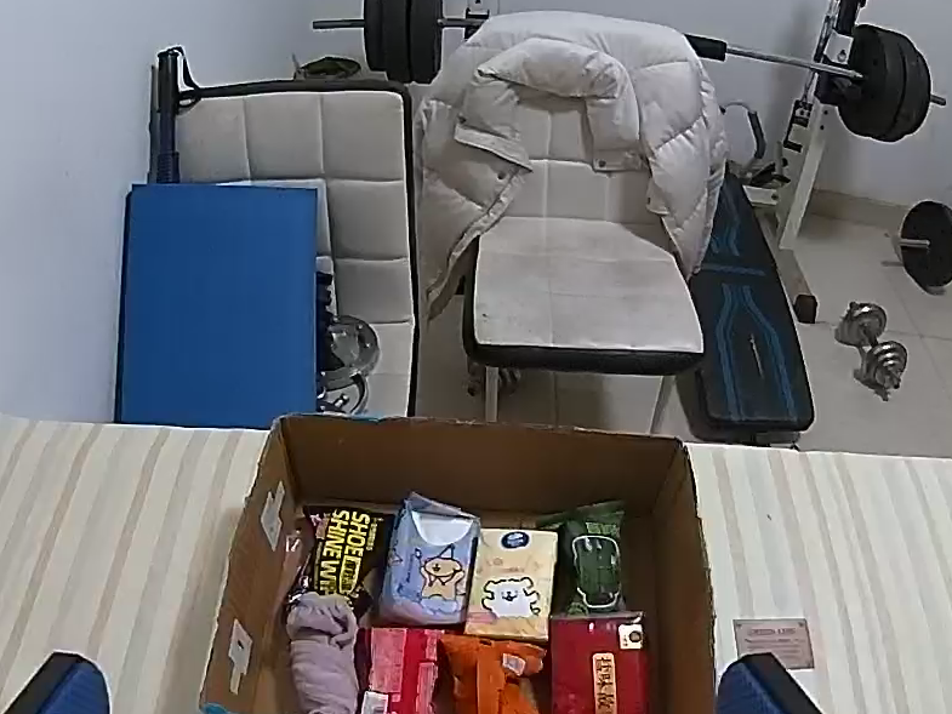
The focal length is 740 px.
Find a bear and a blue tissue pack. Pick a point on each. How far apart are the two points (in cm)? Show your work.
Bear: at (513, 583), depth ~ 54.4 cm
Blue tissue pack: at (428, 581), depth ~ 56.7 cm
Gap in the image plane ~ 6.3 cm
Depth gap = 56.7 - 54.4 = 2.3 cm
Distance = sqrt(gap in the image plane**2 + depth gap**2) = sqrt(6.3**2 + 2.3**2) = 6.7 cm
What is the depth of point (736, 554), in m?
0.610
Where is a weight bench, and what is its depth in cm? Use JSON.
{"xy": [750, 332], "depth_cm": 160.7}
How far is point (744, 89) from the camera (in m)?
1.871
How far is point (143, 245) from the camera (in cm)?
99.9
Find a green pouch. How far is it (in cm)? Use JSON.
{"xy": [592, 569], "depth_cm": 54.7}
